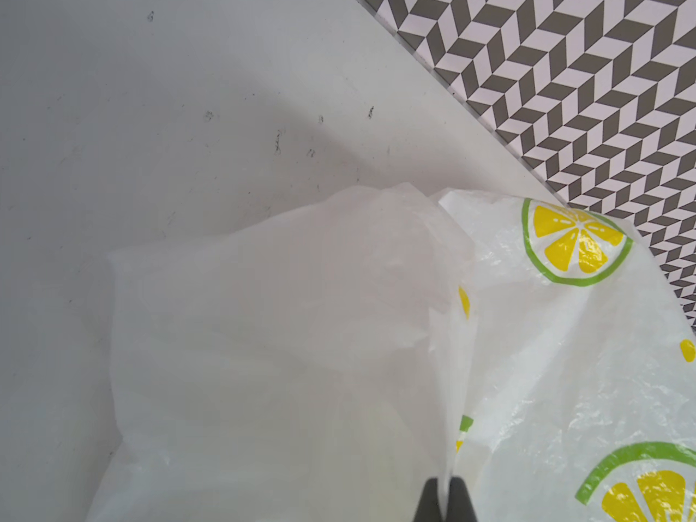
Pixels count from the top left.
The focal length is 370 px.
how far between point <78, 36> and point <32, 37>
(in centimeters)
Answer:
1.9 cm
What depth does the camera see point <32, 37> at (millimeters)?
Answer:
233 mm
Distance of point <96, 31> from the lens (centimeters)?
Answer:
24.8 cm
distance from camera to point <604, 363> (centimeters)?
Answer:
18.1 cm
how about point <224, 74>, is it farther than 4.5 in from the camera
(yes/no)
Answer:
Yes
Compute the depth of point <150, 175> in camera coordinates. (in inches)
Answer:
9.2 in
